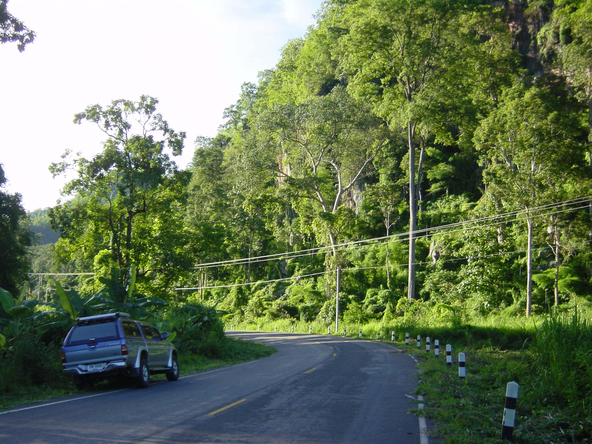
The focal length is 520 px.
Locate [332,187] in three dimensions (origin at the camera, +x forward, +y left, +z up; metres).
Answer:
(55.66, -3.93, 3.71)

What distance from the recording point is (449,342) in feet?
92.8

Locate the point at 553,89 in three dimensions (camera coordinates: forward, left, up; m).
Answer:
(33.62, -16.62, 8.54)

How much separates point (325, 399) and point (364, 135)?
34.6 meters

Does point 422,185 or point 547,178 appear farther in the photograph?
point 422,185

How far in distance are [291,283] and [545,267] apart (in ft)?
90.8

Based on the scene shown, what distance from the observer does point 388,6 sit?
35.5 meters

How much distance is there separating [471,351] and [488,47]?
29833 mm

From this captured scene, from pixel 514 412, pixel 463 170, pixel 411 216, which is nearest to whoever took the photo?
pixel 514 412

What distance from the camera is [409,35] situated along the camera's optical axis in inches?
1455

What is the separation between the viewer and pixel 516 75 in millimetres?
42438

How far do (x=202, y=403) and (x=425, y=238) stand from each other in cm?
4116

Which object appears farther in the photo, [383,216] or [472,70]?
[383,216]

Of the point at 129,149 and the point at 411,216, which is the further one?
the point at 411,216

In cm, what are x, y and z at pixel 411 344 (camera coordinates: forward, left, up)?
(2959, -656, -697)

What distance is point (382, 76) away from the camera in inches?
2313

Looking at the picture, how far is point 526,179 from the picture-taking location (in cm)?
3161

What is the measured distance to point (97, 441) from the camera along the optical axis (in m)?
6.64

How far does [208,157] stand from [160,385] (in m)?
56.4

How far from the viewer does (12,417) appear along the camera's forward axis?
8.45 meters

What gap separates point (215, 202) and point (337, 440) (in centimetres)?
5254

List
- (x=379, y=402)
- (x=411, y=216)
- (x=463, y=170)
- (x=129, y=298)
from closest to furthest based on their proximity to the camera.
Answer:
1. (x=379, y=402)
2. (x=129, y=298)
3. (x=411, y=216)
4. (x=463, y=170)

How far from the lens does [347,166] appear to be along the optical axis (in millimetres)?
46656
